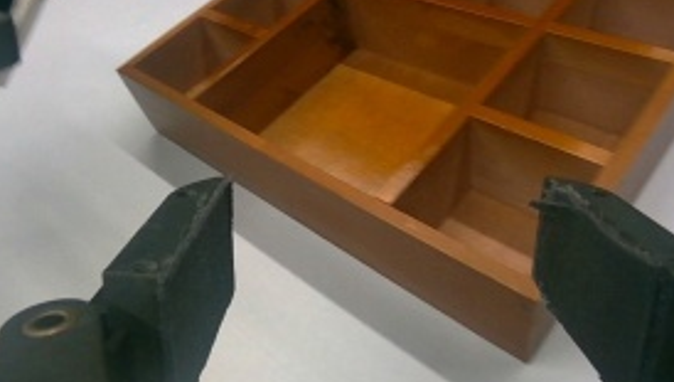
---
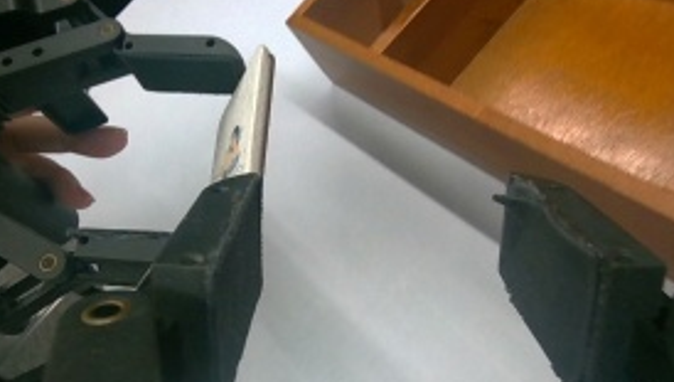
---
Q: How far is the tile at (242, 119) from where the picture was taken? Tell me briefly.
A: 0.164 metres, roughly.
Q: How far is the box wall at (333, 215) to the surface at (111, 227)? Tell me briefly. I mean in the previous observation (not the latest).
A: 0.143 metres
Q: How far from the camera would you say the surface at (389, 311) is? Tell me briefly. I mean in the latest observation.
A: Approximately 0.224 metres.
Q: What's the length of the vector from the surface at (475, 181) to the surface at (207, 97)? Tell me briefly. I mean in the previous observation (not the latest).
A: That's roughly 0.142 metres.
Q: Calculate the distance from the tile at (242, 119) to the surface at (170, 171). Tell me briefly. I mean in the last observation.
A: Around 0.194 metres.
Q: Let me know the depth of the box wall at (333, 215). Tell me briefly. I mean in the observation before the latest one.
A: It's about 0.230 metres away.
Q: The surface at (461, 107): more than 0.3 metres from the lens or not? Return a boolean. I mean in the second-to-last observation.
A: false
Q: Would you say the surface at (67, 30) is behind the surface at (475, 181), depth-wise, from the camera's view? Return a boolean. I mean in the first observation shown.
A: true
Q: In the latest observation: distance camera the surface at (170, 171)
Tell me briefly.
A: About 0.342 metres.
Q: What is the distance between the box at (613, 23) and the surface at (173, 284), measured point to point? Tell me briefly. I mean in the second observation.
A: Best guess: 0.235 metres.
